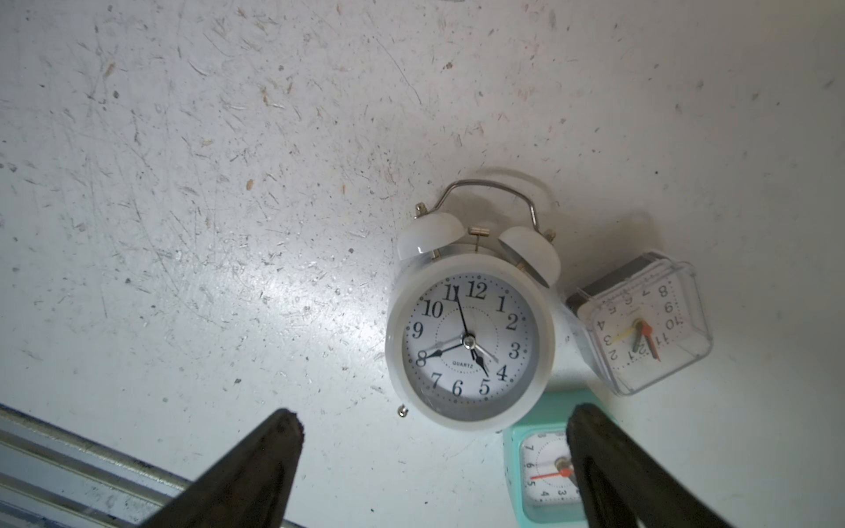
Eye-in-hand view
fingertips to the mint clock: 12.9 cm
